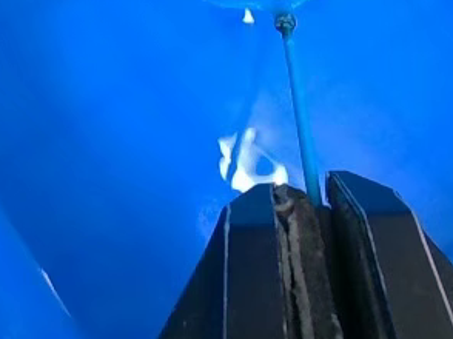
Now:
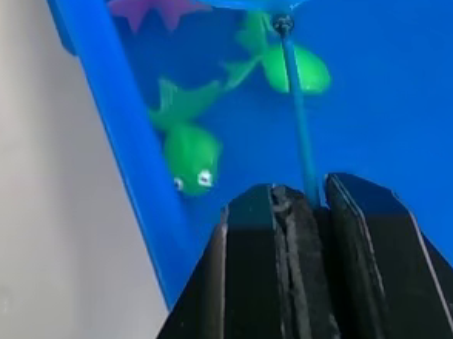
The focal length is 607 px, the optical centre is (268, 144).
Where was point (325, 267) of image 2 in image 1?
on the gripper
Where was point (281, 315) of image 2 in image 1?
on the gripper
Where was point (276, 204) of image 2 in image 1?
on the gripper
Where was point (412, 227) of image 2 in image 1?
on the gripper
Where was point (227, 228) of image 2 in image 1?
on the gripper
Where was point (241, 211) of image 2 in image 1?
on the gripper
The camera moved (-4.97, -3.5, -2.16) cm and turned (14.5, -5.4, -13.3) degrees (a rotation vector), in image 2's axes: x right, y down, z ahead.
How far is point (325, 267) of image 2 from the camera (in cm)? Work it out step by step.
Match in image 1: it moves with the camera, so can't triangulate
Depth ≈ 7.1 cm
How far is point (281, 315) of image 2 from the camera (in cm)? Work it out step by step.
Match in image 1: it moves with the camera, so can't triangulate
Depth ≈ 6.1 cm
